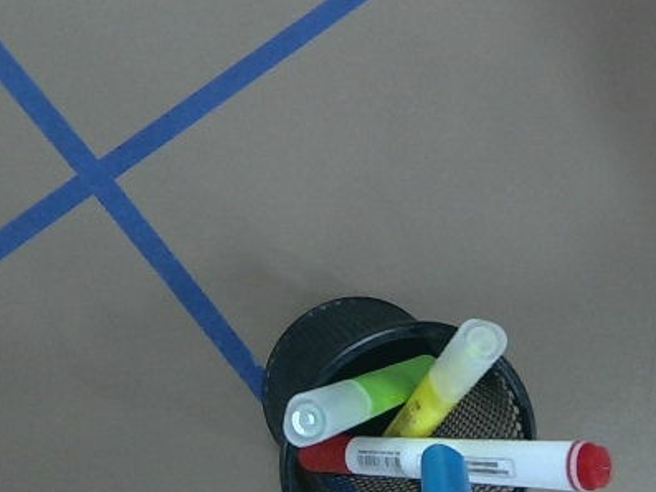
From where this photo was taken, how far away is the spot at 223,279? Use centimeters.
33.5 cm
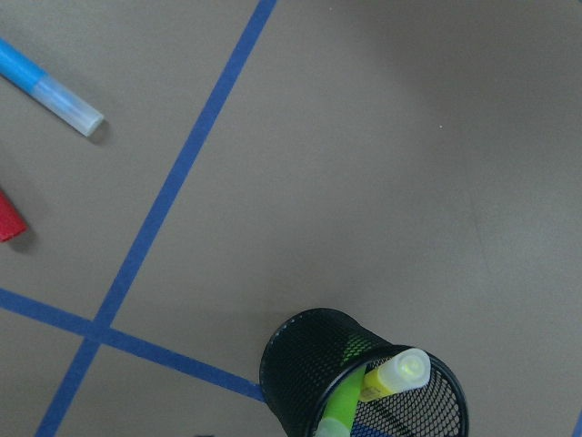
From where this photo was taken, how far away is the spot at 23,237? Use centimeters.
23.4 cm
